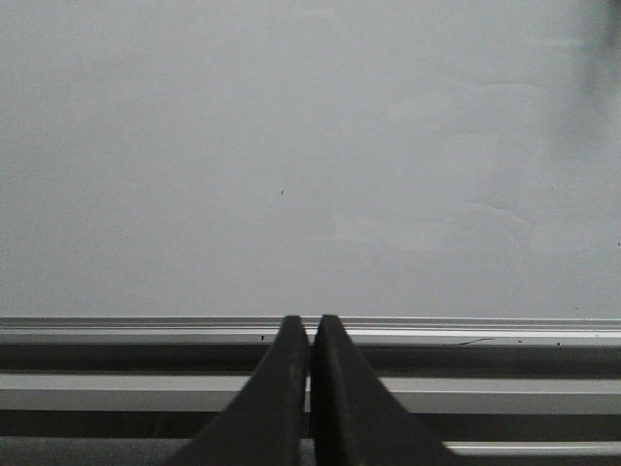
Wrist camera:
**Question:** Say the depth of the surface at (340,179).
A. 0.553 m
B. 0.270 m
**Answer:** B

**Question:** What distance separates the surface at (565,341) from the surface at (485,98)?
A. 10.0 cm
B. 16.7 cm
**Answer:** B

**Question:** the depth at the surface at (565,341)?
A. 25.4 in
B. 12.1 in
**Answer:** B

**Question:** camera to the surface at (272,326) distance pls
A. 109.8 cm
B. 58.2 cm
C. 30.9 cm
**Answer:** C

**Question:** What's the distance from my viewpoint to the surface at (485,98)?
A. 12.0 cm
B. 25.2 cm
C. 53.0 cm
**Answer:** B

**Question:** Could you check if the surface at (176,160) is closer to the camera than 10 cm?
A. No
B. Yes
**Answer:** A

